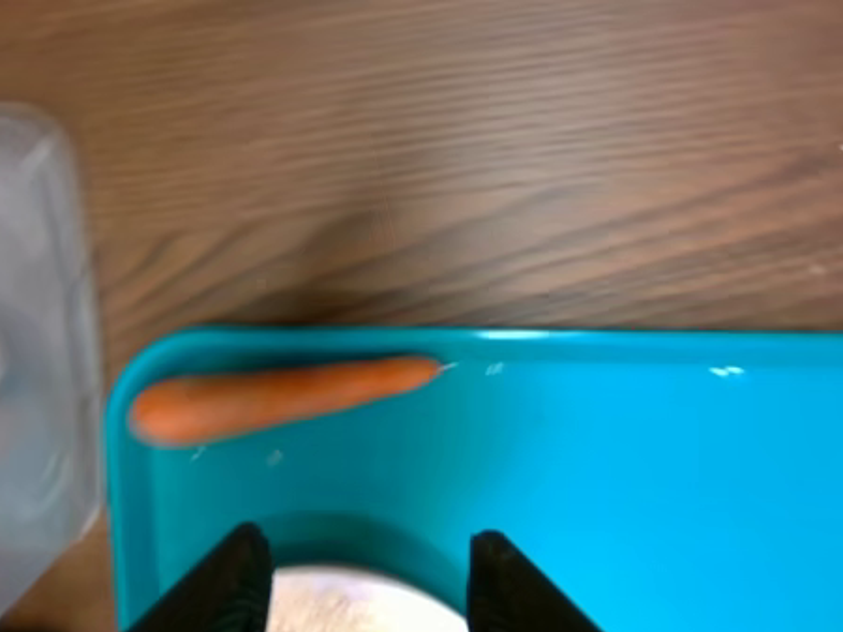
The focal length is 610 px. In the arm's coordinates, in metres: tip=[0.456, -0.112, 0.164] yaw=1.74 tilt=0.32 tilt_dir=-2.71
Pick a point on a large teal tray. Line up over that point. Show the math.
Large teal tray: at (720, 475)
Going straight down, the gripper lands at: (401, 367)
Gap right in the picture ≈ 0.136 m
Gap up in the picture ≈ -0.047 m
Picture right, in the arm's axes = (cos(yaw), sin(yaw)) = (cos(1.74), sin(1.74)) = (-0.168, 0.986)
Picture up, in the arm's axes = (-sin(yaw), cos(yaw)) = (-0.986, -0.168)
Move = gap right · picture right + gap up · picture up = 0.136 · (-0.168, 0.986) + (-0.047) · (-0.986, -0.168) = (0.023, 0.142) m
New position = tip + move = (0.456, -0.112) + (0.023, 0.142) = (0.479, 0.030) m
Distance to move = √(0.023² + 0.142²) = 0.144 m
Lined up to begin with (within 0.02 m)? 0.144 ≥ 0.02, so no
